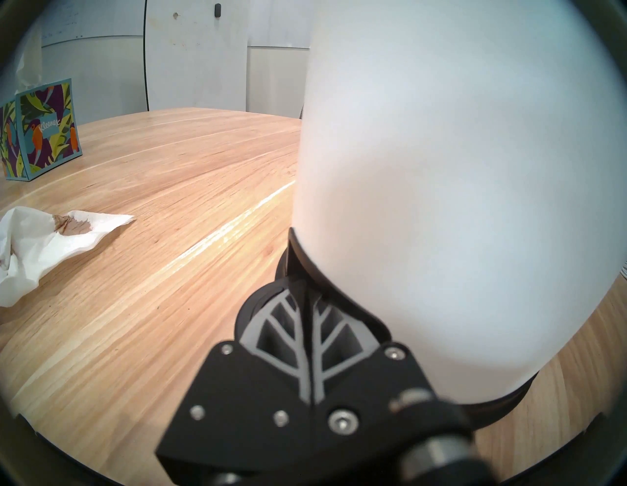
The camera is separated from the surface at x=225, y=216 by 0.213 m.
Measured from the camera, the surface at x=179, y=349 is 0.106 m away.
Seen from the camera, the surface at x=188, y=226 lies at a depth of 0.193 m.
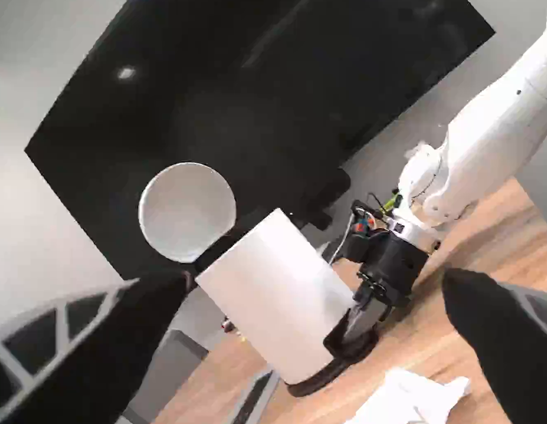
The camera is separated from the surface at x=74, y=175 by 1.686 m.
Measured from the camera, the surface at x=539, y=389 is 0.070 m away.
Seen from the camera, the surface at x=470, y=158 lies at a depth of 0.455 m.
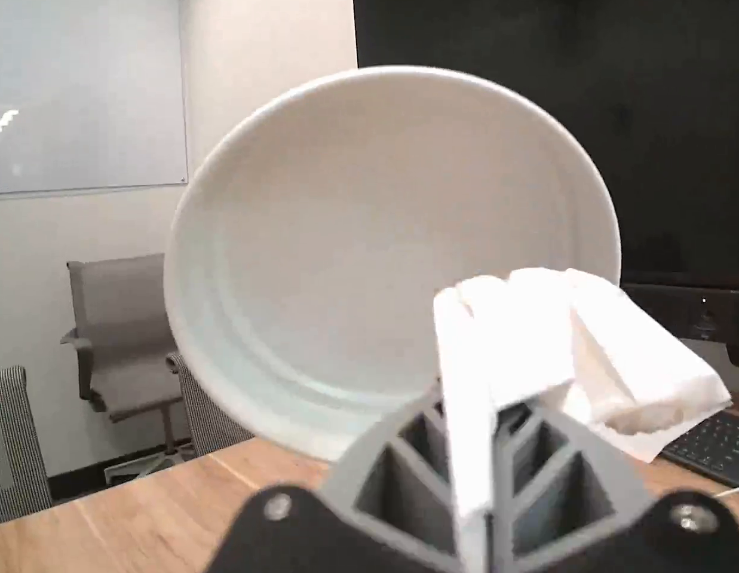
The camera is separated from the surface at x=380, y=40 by 1.249 m.
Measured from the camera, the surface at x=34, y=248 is 2.294 m away.
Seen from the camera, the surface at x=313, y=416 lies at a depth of 0.254 m.
